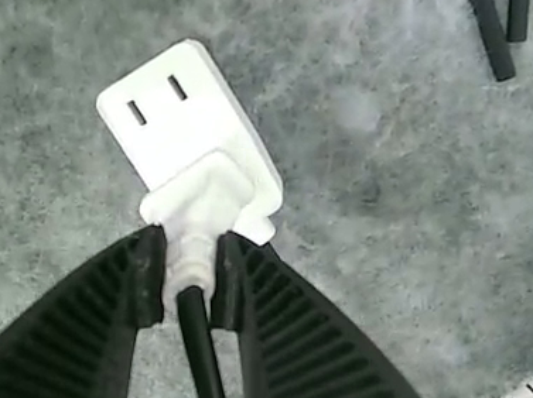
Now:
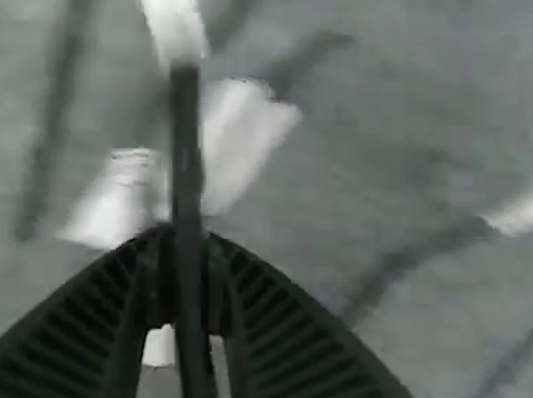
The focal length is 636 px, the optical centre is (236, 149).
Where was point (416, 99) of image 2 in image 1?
out of view
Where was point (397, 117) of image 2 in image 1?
out of view
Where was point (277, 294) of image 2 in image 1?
on the gripper
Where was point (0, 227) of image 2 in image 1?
hidden
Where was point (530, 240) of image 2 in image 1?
out of view
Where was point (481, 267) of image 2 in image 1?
out of view
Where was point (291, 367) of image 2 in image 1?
on the gripper
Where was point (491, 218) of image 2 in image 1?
out of view
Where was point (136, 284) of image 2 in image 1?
on the gripper
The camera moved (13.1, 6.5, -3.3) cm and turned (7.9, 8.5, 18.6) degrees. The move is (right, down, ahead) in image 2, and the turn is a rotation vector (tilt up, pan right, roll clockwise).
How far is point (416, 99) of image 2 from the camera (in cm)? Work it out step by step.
Match in image 1: out of view, so can't triangulate
Depth by eye ≈ 27.6 cm
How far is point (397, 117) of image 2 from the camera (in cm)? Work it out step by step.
Match in image 1: out of view, so can't triangulate
Depth by eye ≈ 27.5 cm
